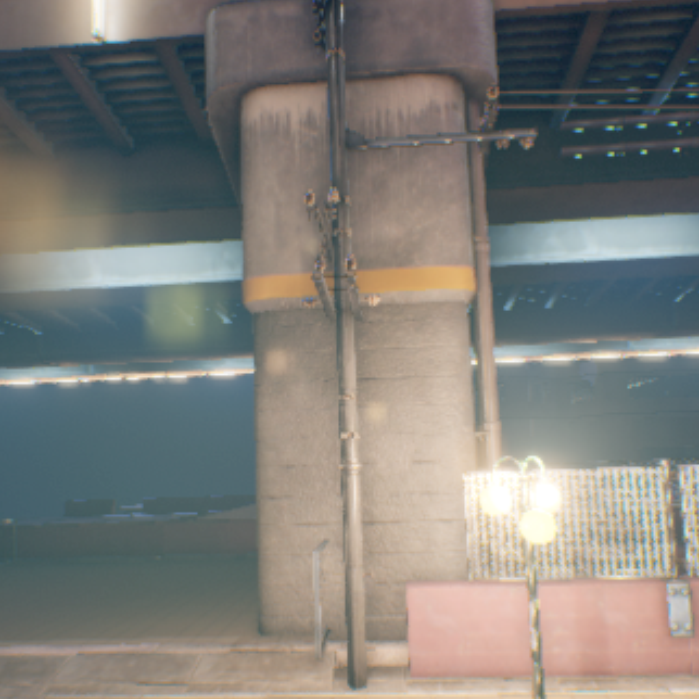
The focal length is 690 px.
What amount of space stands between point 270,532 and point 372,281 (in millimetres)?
3755

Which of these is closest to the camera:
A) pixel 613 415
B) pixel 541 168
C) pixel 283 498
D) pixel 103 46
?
pixel 283 498

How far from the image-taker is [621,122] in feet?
45.9

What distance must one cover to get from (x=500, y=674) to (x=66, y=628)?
6.29 m

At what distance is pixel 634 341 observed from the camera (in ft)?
117

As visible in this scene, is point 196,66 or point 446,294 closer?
point 446,294

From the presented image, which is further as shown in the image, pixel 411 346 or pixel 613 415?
pixel 613 415

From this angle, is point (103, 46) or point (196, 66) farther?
point (196, 66)

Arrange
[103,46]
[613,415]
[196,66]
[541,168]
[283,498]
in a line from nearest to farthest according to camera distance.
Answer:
[283,498], [103,46], [196,66], [541,168], [613,415]

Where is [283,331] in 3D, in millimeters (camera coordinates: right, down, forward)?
(-945, -230, 9795)

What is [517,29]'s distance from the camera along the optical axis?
12096mm

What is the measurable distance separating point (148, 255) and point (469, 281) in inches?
509

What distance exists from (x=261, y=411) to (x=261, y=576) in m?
2.26

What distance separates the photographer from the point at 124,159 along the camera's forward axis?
1488cm

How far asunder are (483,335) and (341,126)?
358 centimetres

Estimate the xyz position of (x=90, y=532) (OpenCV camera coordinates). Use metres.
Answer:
(-7.13, 5.07, 18.61)

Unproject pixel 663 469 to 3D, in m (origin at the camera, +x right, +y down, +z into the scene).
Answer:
(3.40, 1.33, 7.56)

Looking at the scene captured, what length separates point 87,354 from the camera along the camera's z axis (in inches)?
1237

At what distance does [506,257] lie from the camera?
19.6 m

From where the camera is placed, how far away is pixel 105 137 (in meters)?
14.6

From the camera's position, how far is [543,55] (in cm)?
1276

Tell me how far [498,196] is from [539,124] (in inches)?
63.3

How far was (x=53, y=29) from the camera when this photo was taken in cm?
1160
